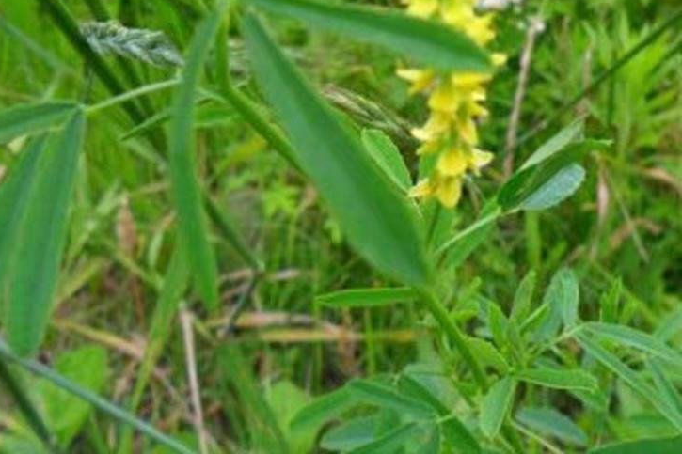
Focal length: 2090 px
<question>Looking at this picture, how long is the small green leaflet at <188, 169>?
(A) 19.9 cm (B) 43.1 cm (C) 4.2 cm (D) 9.2 cm</question>
<answer>C</answer>
<question>please estimate depth for the yellow flower spike at <454, 88>
(A) 33.5 cm (B) 15.4 cm (C) 7.0 cm (D) 73.2 cm</question>
<answer>A</answer>
<question>Could you estimate how far the small green leaflet at <188, 169> is from the camera?
(A) 31.4 cm (B) 52.3 cm</question>
<answer>A</answer>
